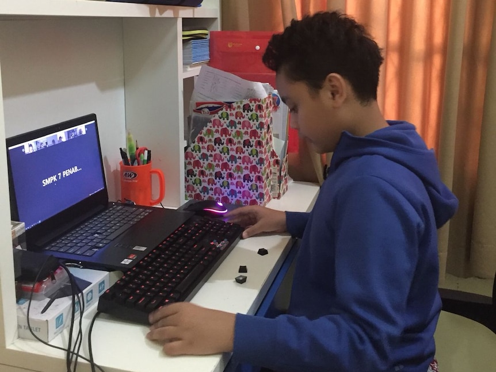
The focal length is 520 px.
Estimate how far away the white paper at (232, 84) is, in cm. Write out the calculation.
Edge pixels: (192, 91), (274, 90)
Physical size parallel to the image plane ≈ 23.2 cm
Apparent size = √((274 − 192)² + (91 − 90)²) = 82 px
Distance = focal length × physical size / apparent size = 520 × 23.2 / 82 = 147.1 cm
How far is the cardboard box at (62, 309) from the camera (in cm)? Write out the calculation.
Edge pixels: (18, 337), (99, 270)
Physical size parallel to the image plane ≈ 16.3 cm
Apparent size = √((99 − 18)² + (337 − 270)²) = 105 px
Distance = focal length × physical size / apparent size = 520 × 16.3 / 105 = 80.7 cm
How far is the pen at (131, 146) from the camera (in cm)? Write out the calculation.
Edge pixels: (130, 132), (131, 165)
Physical size parallel to the image plane ≈ 9.1 cm
Apparent size = √((131 − 130)² + (165 − 132)²) = 33 px
Distance = focal length × physical size / apparent size = 520 × 9.1 / 33 = 143.4 cm
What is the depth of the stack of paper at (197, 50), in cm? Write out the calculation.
Edge pixels: (196, 39), (196, 64)
Physical size parallel to the image plane ≈ 7.7 cm
Apparent size = 64 − 39 = 25 px
Distance = focal length × physical size / apparent size = 520 × 7.7 / 25 = 160.2 cm
